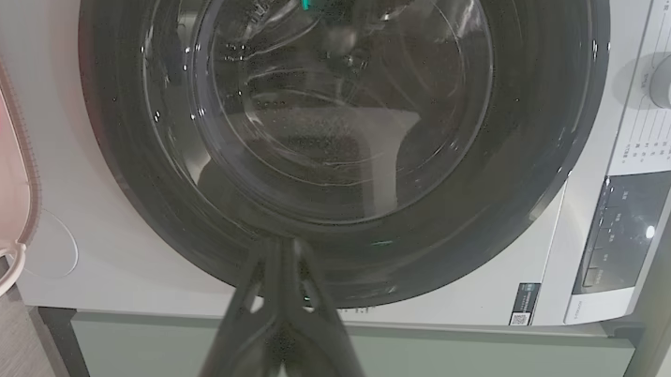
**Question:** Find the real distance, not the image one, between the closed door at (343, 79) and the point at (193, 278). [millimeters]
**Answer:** 316 mm

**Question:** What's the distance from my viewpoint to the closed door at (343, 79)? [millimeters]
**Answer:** 506 mm

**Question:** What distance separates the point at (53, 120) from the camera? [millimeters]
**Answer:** 504 mm

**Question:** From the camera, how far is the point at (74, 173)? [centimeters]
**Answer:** 53.0 cm

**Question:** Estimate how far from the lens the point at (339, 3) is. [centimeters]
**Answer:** 47.8 cm

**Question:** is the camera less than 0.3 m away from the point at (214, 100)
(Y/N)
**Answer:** N

